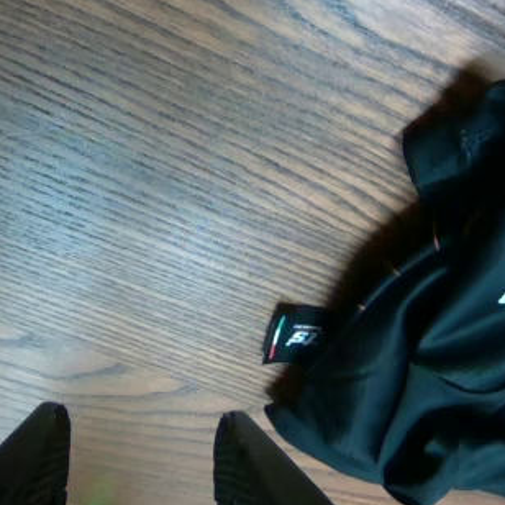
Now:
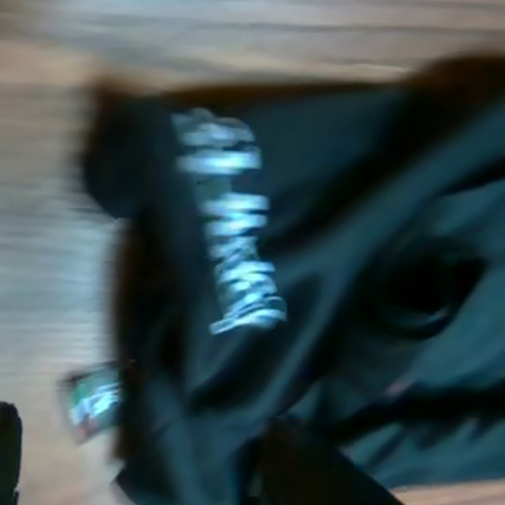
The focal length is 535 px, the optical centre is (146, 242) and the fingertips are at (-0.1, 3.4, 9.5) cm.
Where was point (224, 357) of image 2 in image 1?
[482, 325]
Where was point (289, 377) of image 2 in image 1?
out of view
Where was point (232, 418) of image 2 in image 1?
[442, 385]
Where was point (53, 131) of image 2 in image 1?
[404, 94]
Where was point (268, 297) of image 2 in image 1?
out of view
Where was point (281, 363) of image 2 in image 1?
out of view
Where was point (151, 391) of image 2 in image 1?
[374, 339]
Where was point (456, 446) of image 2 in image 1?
out of view
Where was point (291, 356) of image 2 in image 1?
out of view
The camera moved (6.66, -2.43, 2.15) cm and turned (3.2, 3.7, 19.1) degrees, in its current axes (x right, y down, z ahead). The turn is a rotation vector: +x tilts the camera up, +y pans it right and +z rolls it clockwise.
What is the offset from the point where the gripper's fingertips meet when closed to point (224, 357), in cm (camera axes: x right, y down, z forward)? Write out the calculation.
In image 1: (482, 325)
Lens distortion: small
Corrected for the turn = (482, 325) rotated by (-3.2, -3.7, -19.1) degrees = (450, 246)
Disparity in x = 450 - 224 = 226 px
Pixels from centre = 450 - 146 = 304 px
Depth = (focal length * move right - pixels from centre * move ahead) / disparity = (535 * 6.66 - 304 * 2.15) / 226 = (3563.1 - 653.6) / 226 = 2909.5 / 226 = 12.9 cm
Right of the camera = (x - centre x) * depth / focal length = (224 - 146) * 12.9 / 535 = 1.9 cm
Down from the camera = (y - centre y) * depth / focal length = (357 - 242) * 12.9 / 535 = 2.8 cm
From the fingertips = (right, down, depth) - fingertips = (1.9, 2.8, 12.9) - (-0.1, 3.4, 9.5) = (2.0, -0.6, 3.4) cm
Is that point where the fingertips would close? no
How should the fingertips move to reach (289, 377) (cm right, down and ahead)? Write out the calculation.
In image 1: out of view, so can't triangulate
Depth by eye: about 13.4 cm
Right of the camera = (x - centre x) * depth / focal length = (289 - 146) * 13.4 / 535 = 3.6 cm
Down from the camera = (y - centre y) * depth / focal length = (377 - 242) * 13.4 / 535 = 3.4 cm
From the fingertips = (right, down, depth) - fingertips = (3.6, 3.4, 13.4) - (-0.1, 3.4, 9.5) = (3.7, 0.0, 3.9) cm
Is that point where the fingertips would close? no
